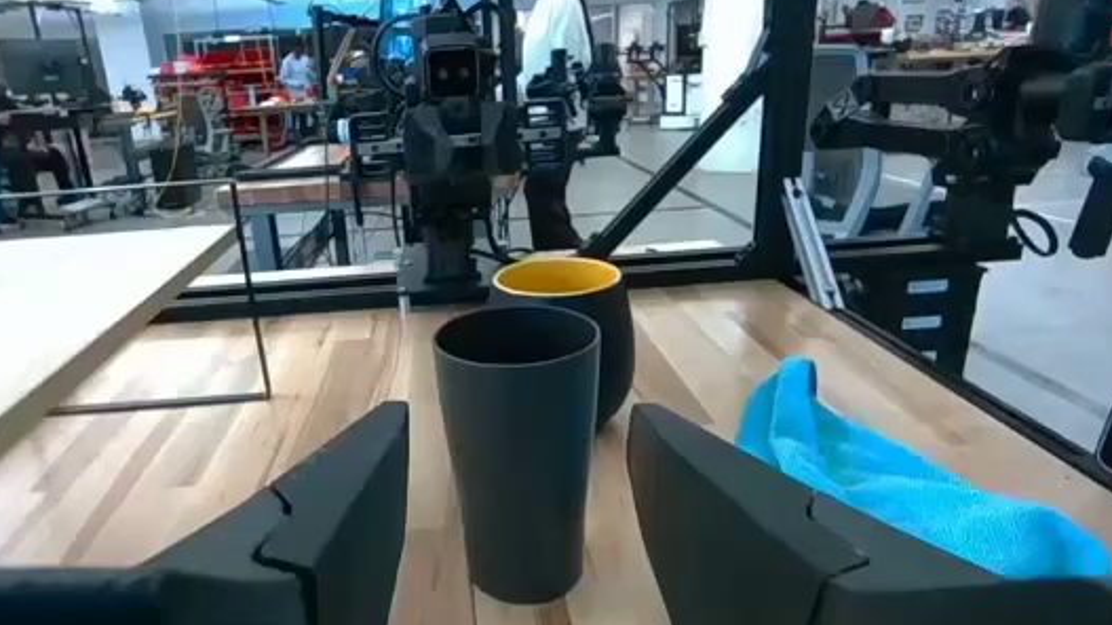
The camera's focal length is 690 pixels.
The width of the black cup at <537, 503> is 6.2 centimeters.
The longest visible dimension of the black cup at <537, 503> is 14.4 centimeters.
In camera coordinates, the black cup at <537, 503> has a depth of 30.6 centimeters.
